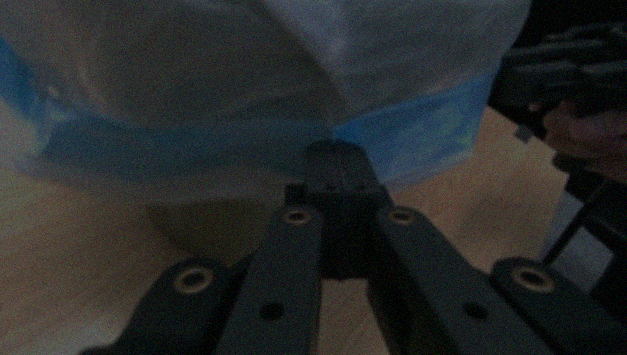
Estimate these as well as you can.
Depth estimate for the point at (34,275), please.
19.0 cm
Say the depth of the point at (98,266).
20.2 cm
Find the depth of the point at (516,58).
21.8 cm
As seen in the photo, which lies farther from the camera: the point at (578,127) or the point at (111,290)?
The point at (578,127)
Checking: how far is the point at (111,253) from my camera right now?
20.9 cm
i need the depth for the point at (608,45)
21.6 cm
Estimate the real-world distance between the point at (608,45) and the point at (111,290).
36.1 cm
